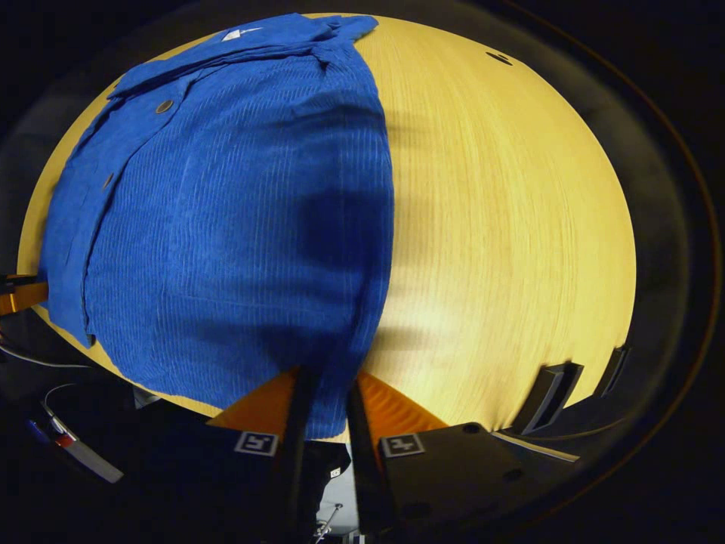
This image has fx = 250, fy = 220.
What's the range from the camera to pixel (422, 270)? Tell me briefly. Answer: Pixel (422, 270) sits about 5.4 inches away.
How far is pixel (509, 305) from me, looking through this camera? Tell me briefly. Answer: It's 5.6 inches away.
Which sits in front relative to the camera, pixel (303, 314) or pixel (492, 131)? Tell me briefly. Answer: Going with pixel (303, 314).
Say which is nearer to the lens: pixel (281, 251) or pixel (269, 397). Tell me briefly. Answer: Pixel (269, 397) sits closer.
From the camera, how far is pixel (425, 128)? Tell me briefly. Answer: It's roughly 5.7 inches from the lens.
